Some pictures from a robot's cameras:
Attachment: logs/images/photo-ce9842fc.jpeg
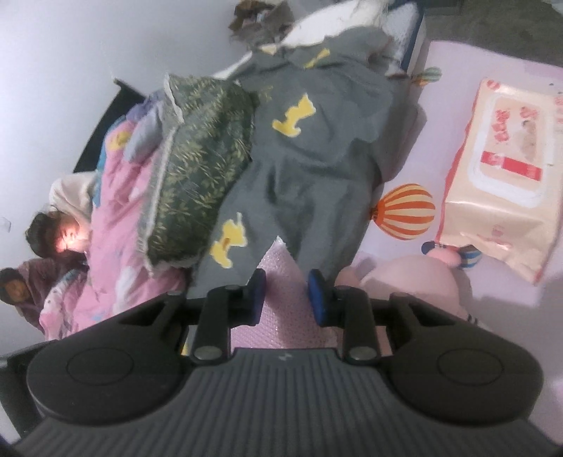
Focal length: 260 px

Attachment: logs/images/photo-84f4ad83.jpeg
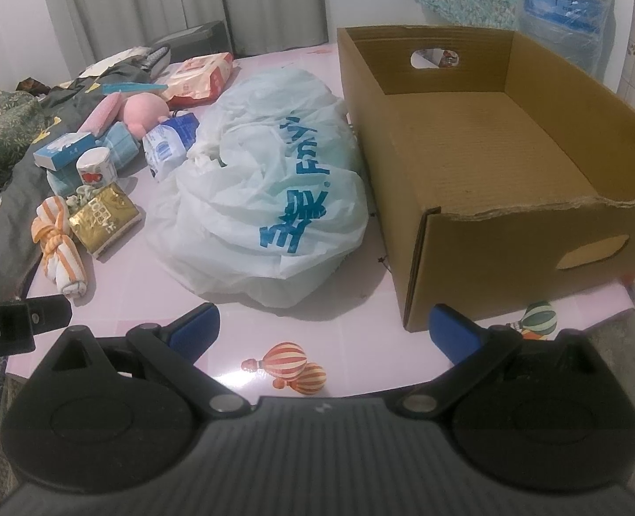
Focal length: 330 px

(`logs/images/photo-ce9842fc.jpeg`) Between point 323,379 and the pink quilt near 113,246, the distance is 57.5 cm.
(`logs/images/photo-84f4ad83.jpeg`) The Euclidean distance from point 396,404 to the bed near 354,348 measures 15.4 cm.
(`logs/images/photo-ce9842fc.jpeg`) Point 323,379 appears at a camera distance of 4.9 cm.
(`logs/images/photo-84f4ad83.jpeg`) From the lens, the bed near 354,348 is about 21.2 cm away.
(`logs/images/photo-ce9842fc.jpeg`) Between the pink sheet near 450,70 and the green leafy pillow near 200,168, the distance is 41.2 cm.
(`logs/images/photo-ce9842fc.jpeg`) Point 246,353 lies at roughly 5.8 cm from the camera.
